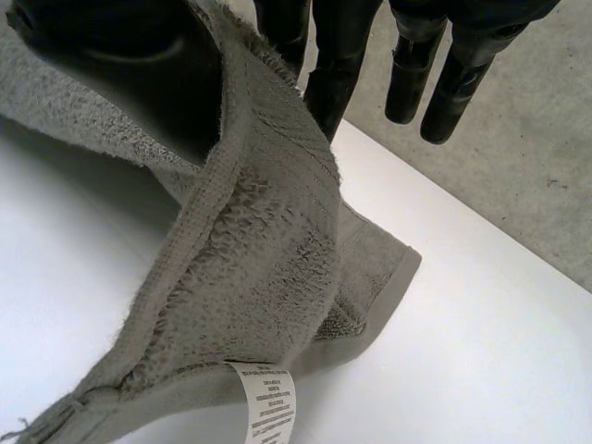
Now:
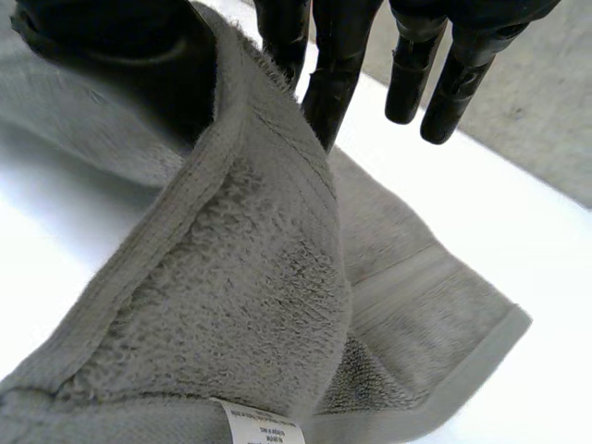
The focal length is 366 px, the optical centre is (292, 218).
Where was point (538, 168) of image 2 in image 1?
[450, 183]
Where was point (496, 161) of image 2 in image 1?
[412, 175]
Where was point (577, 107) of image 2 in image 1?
[483, 128]
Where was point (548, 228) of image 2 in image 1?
[458, 242]
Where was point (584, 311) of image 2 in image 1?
[488, 323]
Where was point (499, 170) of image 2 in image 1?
[415, 184]
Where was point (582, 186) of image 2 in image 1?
[486, 201]
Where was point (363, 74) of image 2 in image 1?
hidden
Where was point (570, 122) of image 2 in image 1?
[476, 141]
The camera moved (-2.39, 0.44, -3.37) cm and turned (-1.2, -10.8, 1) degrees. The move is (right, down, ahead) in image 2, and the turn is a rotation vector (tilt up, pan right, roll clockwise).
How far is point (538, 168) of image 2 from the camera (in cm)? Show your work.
Same point in image 1: (450, 183)
Lens distortion: small
Without the rotation = (450, 183) rotated by (1.2, 10.8, -1) degrees = (540, 167)
Shift in x = 540 − 538 = 2 px, too small to triangulate
Depth by eye ≈ 61.1 cm
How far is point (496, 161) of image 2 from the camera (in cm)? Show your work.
Same point in image 1: (412, 175)
Lens distortion: small
Without the rotation = (412, 175) rotated by (1.2, 10.8, -1) degrees = (494, 160)
Shift in x = 494 − 496 = -2 px, too small to triangulate
Depth by eye ≈ 61.7 cm
